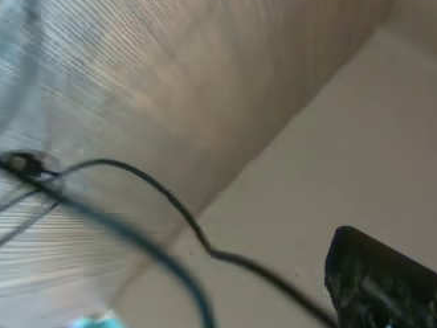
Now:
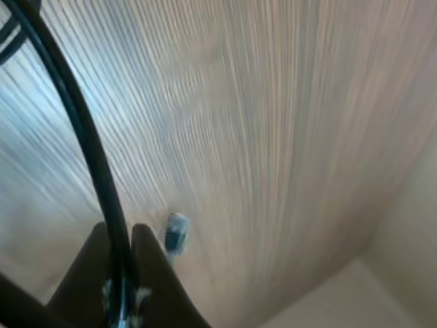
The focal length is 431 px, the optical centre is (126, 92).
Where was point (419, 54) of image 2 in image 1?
out of view
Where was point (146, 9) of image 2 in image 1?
out of view
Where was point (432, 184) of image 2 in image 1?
out of view
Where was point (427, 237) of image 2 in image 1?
out of view
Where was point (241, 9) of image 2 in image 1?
out of view
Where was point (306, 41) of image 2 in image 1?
out of view
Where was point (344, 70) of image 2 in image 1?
out of view
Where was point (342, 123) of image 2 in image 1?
out of view
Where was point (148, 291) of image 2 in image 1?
on the gripper
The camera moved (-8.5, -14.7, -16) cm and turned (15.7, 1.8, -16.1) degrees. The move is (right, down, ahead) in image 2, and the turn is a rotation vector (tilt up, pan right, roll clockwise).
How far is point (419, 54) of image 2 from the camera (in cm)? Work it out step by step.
Same point in image 1: out of view, so can't triangulate
Estimated depth ≈ 35.8 cm
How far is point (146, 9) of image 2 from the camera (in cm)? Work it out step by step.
Same point in image 1: out of view, so can't triangulate
Estimated depth ≈ 17.9 cm
